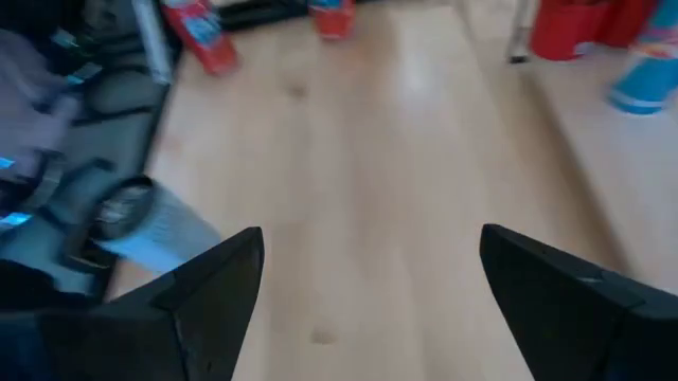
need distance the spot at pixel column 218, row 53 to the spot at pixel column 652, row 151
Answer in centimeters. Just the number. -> 54.9
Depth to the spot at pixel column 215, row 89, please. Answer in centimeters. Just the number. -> 55.7
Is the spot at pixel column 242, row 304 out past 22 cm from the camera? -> Nope.
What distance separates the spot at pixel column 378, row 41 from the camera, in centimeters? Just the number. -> 53.8
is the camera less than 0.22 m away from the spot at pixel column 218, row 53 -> Nope.
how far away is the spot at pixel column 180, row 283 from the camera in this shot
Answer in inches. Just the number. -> 2.8
